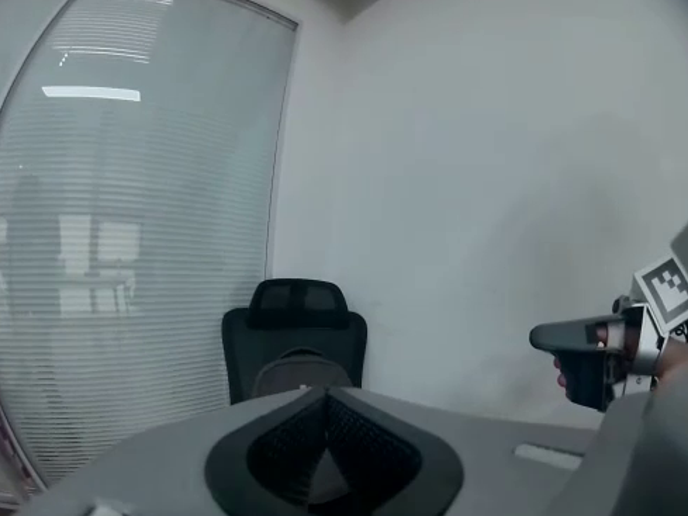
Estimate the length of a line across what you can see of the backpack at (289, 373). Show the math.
Real span ~ 27.8 cm
Opposite edges: (255, 377), (342, 367)
Apparent span = sqrt((342 - 255)**2 + (377 - 367)**2) = 88 px
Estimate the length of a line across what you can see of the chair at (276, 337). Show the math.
Real span ~ 53.4 cm
Opposite edges: (222, 345), (366, 325)
Apparent span = sqrt((366 - 222)**2 + (345 - 325)**2) = 145 px
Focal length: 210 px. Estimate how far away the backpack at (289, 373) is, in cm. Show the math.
Distance = focal length * real span / apparent span = 210 * 27.8 / 88 = 66.3 cm
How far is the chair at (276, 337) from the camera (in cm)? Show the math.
Distance = focal length * real span / apparent span = 210 * 53.4 / 145 = 77.3 cm
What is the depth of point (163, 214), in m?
0.568
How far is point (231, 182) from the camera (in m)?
0.689
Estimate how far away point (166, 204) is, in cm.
56.8
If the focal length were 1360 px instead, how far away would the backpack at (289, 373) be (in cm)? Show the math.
Distance = focal length * real span / apparent span = 1360 * 27.8 / 88 = 429.6 cm
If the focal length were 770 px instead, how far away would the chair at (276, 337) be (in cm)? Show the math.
Distance = focal length * real span / apparent span = 770 * 53.4 / 145 = 283.6 cm
